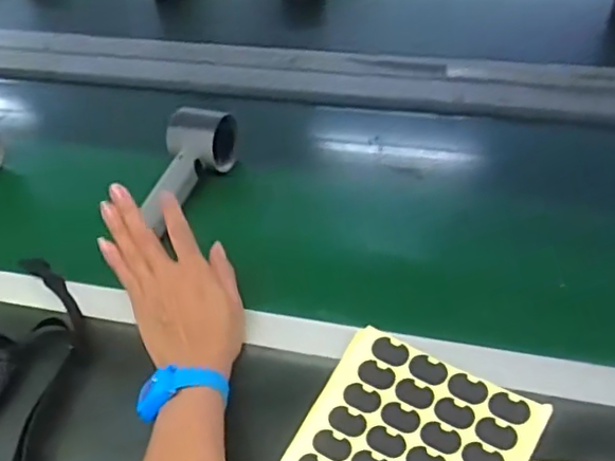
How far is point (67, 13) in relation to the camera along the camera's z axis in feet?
3.222

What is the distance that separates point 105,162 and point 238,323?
37.9 cm

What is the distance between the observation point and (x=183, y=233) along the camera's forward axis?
19.57 inches

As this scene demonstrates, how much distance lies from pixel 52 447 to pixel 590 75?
2.140 ft

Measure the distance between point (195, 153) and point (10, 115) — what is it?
0.305 m

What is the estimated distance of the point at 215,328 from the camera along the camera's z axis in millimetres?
463

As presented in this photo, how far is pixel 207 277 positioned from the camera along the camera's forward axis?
49.0cm

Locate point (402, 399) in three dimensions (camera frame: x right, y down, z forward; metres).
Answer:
(0.071, 0.129, 0.454)

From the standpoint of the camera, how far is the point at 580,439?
0.428 meters

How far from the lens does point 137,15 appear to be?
37.29 inches

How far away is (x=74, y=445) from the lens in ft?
1.530

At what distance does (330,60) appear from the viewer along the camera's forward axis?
2.517 feet

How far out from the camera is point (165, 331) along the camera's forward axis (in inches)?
18.60

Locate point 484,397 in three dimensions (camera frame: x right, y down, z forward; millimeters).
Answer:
(130, 125, 446)

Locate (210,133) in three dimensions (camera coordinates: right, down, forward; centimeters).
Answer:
(-9.5, -8.7, 62.7)
